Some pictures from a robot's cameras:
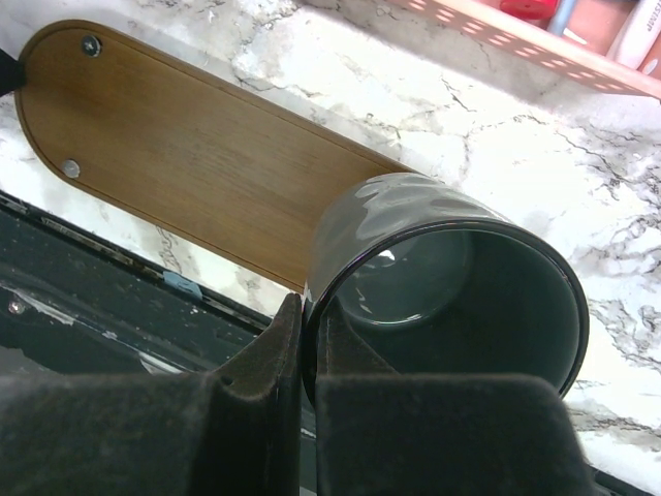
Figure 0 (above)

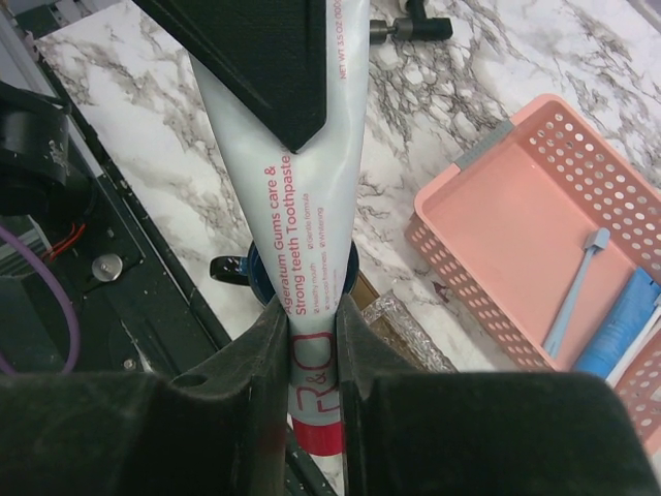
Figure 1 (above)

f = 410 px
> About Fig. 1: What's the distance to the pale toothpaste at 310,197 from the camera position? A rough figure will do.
11 centimeters
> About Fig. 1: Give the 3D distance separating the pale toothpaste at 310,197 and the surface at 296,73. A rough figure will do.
3 centimeters
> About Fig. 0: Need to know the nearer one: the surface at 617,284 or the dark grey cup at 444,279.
the dark grey cup at 444,279
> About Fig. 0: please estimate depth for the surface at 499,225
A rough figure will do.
11 centimeters
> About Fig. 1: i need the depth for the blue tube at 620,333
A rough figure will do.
42 centimeters
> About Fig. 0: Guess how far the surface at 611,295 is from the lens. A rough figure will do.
26 centimeters
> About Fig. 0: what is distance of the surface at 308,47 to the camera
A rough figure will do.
24 centimeters
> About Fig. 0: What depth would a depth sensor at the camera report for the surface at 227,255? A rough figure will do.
26 centimeters
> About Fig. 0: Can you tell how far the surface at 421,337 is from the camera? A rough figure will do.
19 centimeters
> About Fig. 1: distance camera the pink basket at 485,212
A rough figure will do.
47 centimeters
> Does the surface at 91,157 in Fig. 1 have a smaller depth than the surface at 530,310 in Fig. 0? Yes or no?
no
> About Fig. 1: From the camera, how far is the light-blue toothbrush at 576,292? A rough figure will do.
44 centimeters
